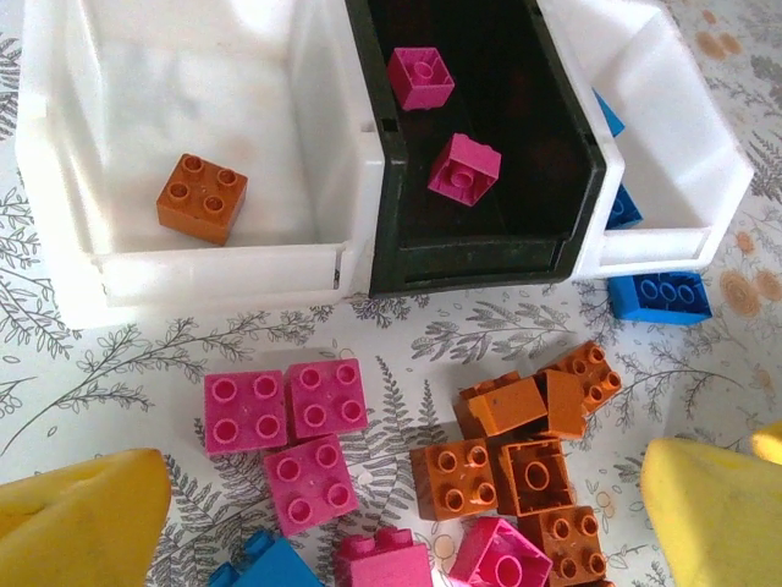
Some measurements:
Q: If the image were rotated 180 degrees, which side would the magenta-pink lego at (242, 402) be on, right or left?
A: Right
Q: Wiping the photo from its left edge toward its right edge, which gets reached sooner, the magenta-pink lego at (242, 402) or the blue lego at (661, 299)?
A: The magenta-pink lego
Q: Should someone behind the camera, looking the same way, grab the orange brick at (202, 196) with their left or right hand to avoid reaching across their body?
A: Left
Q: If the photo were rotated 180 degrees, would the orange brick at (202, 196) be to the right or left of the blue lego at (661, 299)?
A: Right
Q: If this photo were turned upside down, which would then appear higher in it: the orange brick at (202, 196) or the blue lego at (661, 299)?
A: The blue lego
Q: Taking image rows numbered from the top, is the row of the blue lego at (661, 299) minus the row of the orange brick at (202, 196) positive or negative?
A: Positive
